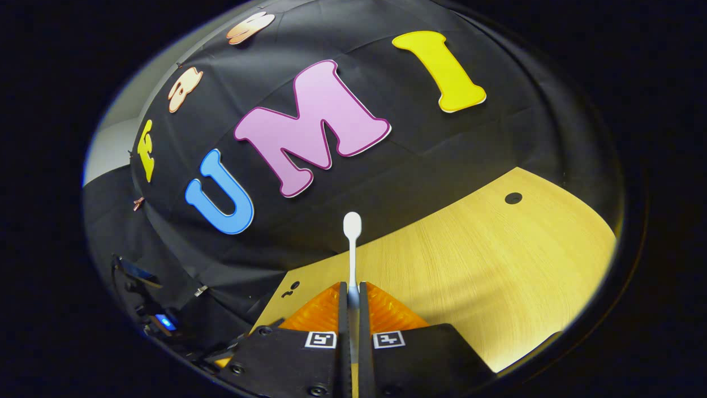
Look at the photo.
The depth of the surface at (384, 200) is 52.5 centimetres.
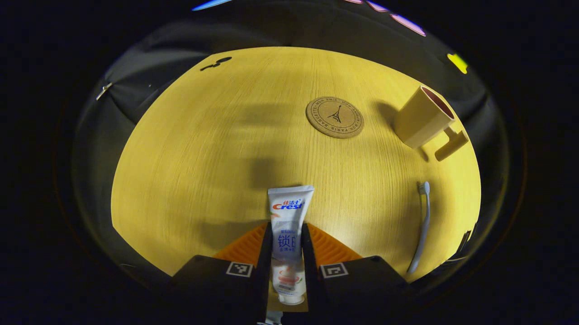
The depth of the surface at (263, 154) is 17.3 centimetres.
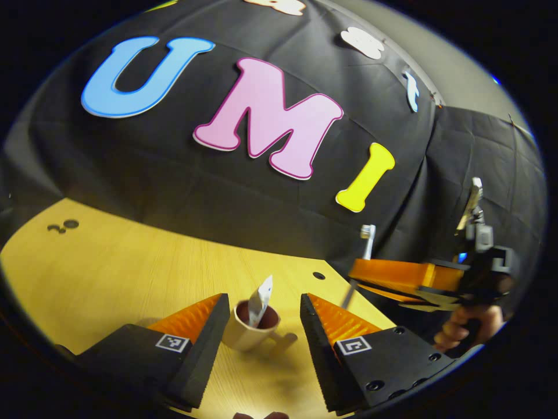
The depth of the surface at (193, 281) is 37.0 centimetres.
